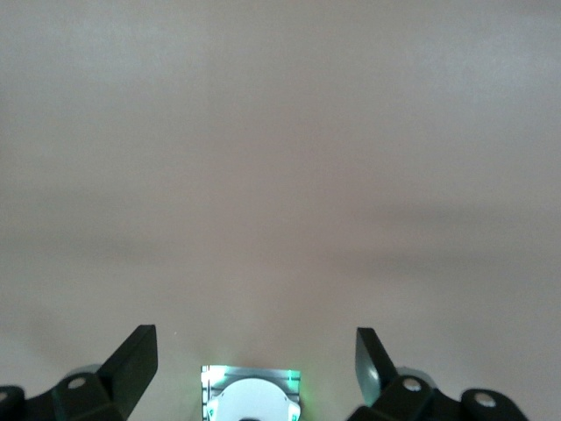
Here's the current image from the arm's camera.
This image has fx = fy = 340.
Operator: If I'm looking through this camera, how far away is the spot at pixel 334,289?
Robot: From the lens, the spot at pixel 334,289 is about 61.9 cm away.
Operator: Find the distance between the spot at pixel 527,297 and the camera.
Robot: Looking through the camera, the spot at pixel 527,297 is about 61.7 cm away.
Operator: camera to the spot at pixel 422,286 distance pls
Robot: Along the camera's viewing axis, the spot at pixel 422,286 is 61.4 cm out.
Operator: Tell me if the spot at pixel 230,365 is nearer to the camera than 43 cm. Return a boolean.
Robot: false
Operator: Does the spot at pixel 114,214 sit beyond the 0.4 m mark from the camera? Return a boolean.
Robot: true
